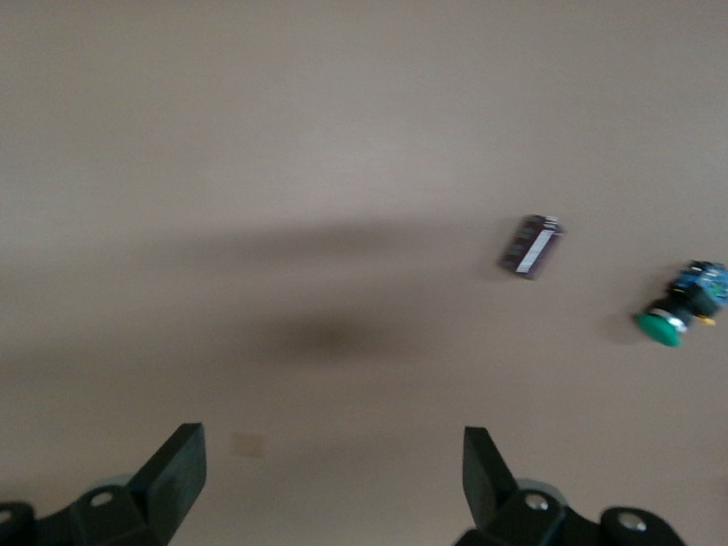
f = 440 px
Find the depth of the green button located at (x=683, y=309).
[a] 772mm
[b] 96mm
[c] 386mm
[d] 193mm
c
what depth is the spot at pixel (x=284, y=427) at
[a] 678mm
[b] 414mm
[c] 1110mm
b
How far off is the green button located at (x=683, y=309) from the spot at pixel (x=618, y=477)?
[a] 942mm
[b] 182mm
[c] 315mm
[d] 545mm
b
Where along the depth axis is the spot at pixel (x=181, y=74), counting from the camera?
[a] 184mm
[b] 359mm
[c] 94mm
[d] 48mm
b
How far into the scene is the spot at pixel (x=495, y=481), counting from the camera?
[a] 199mm
[b] 66mm
[c] 348mm
[d] 114mm
d
Along the viewing direction, how far away is the spot at pixel (x=3, y=200)?
[a] 212mm
[b] 121mm
[c] 369mm
[d] 70mm
c
From where this photo was taken, how far away is the spot at pixel (x=618, y=477)?
[a] 800mm
[b] 438mm
b
Depth reading at the spot at pixel (x=662, y=175)?
[a] 389mm
[b] 109mm
[c] 58mm
[d] 206mm
a
